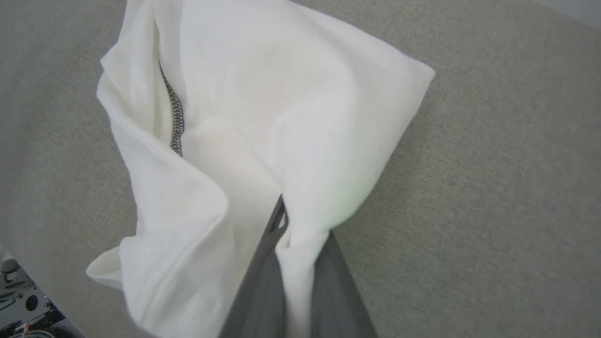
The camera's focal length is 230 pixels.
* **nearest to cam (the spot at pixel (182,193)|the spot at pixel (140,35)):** the spot at pixel (182,193)
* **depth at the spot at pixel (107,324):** 5.9 inches
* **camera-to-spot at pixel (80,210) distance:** 6.6 inches
